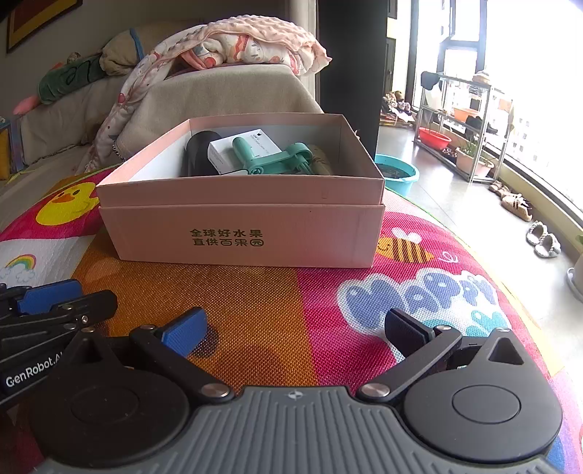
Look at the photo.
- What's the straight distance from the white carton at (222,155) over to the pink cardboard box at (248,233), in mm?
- Somewhere around 128 mm.
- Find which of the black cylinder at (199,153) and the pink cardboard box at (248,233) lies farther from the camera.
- The more distant is the black cylinder.
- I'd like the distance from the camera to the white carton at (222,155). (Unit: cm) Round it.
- It's 26 cm away.
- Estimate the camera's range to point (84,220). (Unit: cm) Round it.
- About 24 cm from the camera.
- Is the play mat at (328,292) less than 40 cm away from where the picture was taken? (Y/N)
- Y
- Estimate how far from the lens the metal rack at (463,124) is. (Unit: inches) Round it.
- The metal rack at (463,124) sits about 64 in away.
